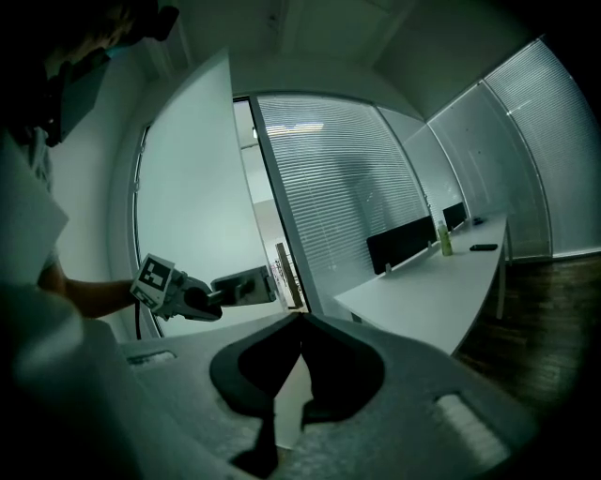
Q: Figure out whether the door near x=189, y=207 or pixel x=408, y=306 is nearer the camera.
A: pixel x=408, y=306
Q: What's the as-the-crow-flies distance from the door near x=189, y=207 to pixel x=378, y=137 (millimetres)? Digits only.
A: 1612
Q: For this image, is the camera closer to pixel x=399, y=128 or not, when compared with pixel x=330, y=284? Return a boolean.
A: false
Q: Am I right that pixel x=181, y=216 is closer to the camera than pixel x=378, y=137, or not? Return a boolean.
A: true
